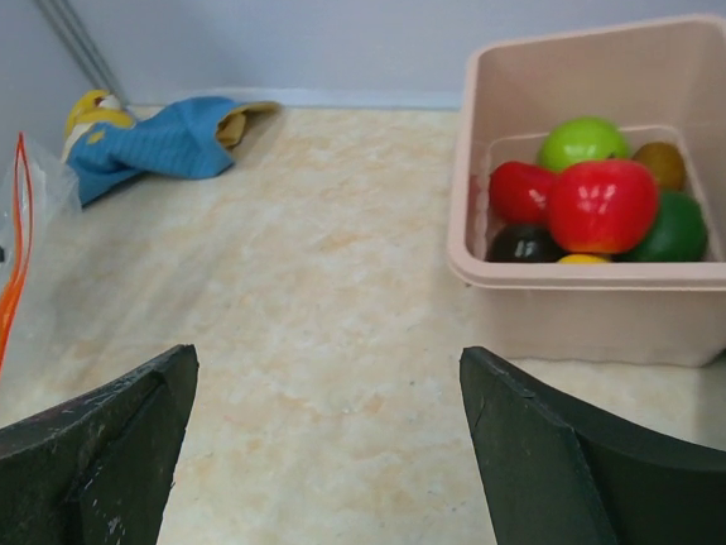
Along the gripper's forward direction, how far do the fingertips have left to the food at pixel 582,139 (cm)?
31 centimetres
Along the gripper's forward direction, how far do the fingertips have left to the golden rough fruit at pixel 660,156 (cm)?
29 centimetres
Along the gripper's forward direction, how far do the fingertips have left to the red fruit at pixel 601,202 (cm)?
20 centimetres
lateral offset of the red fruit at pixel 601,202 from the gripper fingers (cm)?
19 centimetres right
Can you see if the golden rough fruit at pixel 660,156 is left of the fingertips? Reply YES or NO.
NO
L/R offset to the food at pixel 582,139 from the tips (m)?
0.23 metres right
